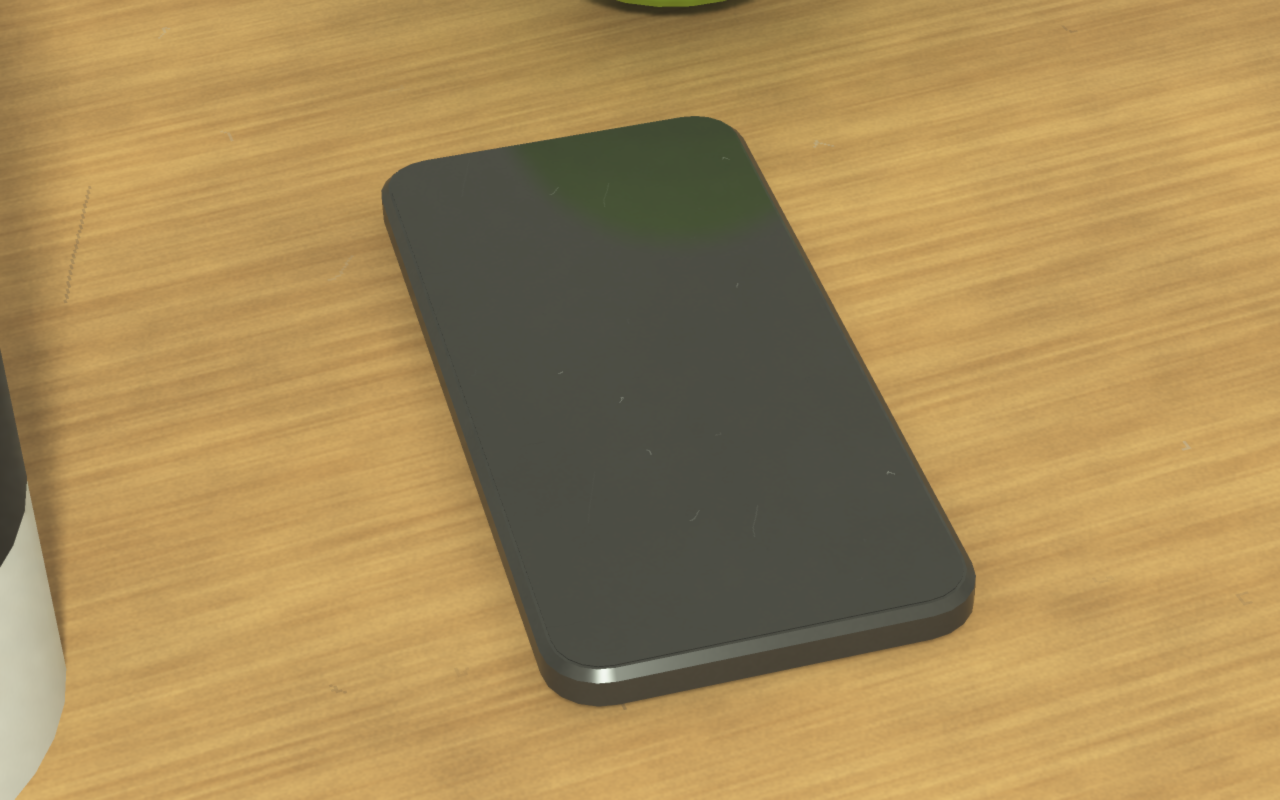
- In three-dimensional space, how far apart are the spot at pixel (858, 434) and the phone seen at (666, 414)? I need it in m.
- 0.033m
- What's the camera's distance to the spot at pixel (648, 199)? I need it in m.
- 0.540m
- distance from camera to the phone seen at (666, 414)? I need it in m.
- 0.490m
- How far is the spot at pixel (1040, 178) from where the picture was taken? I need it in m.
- 0.557m
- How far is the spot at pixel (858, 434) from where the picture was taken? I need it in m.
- 0.485m
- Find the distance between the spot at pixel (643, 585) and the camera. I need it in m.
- 0.457m
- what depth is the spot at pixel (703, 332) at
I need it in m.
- 0.508m
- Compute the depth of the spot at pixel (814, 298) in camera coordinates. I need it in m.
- 0.514m
